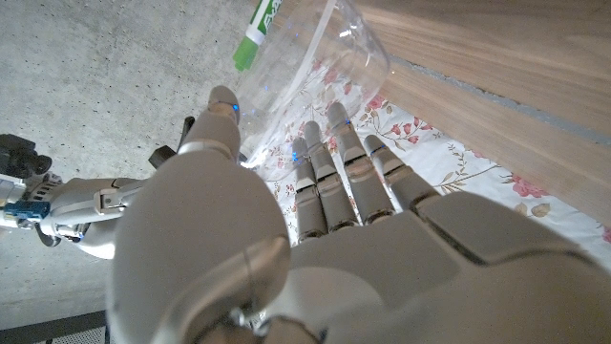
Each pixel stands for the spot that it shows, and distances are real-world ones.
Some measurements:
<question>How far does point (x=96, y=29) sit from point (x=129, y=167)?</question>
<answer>Approximately 0.410 meters.</answer>
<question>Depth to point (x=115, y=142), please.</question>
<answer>Approximately 0.721 meters.</answer>
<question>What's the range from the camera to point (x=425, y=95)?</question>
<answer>Approximately 0.335 meters.</answer>
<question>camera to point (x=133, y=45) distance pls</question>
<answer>Approximately 0.605 meters.</answer>
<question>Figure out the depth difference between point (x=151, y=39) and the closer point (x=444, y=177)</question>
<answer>Approximately 0.156 meters.</answer>
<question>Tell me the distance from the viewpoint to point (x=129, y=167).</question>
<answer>Approximately 0.787 meters.</answer>
